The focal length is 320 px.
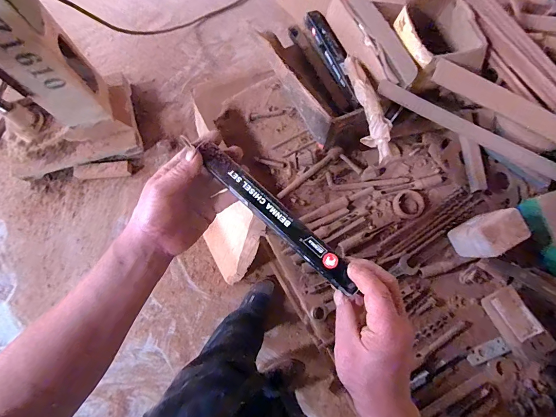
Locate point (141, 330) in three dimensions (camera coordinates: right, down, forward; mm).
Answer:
(-530, 474, 1256)

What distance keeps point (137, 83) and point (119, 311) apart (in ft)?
4.700

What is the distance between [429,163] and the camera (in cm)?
62.9

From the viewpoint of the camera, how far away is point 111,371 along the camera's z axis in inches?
48.14

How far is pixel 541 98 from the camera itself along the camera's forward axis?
55.1 cm

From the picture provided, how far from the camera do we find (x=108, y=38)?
1.529 m

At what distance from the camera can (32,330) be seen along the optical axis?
0.314 meters

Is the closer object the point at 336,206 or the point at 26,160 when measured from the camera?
the point at 336,206

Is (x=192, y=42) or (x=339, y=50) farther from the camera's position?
(x=192, y=42)

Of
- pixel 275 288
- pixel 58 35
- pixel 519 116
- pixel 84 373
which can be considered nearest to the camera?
pixel 84 373

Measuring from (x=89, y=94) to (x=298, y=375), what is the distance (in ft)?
4.231

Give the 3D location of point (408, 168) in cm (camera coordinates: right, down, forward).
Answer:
(25.5, -7.9, 63.3)

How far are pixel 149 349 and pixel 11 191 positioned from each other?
0.889 meters

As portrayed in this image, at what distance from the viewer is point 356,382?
295 millimetres

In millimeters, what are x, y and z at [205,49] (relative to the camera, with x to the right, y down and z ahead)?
(-349, -764, 1559)

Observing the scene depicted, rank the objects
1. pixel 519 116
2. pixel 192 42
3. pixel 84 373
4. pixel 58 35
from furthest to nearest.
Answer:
pixel 192 42 → pixel 58 35 → pixel 519 116 → pixel 84 373

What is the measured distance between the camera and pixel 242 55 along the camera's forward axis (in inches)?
62.52

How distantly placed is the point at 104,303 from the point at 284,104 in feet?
1.640

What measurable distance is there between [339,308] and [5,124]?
64.76 inches

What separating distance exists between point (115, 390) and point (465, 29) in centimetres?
150.2

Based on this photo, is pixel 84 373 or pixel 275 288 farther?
pixel 275 288

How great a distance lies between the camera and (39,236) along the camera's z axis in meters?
1.327

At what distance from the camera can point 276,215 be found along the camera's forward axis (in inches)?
13.33
